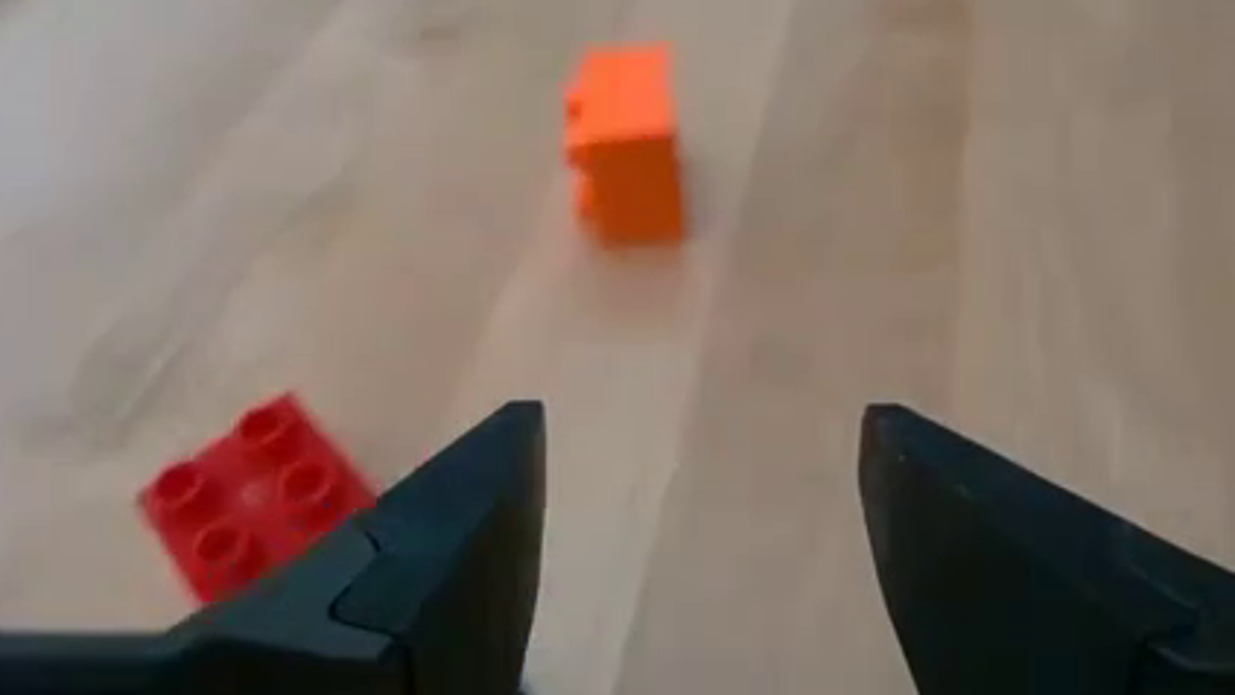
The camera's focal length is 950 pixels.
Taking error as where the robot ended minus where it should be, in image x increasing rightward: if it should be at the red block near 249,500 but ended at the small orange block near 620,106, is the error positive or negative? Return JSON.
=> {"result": "positive"}
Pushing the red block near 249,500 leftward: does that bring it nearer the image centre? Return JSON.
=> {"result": "no"}
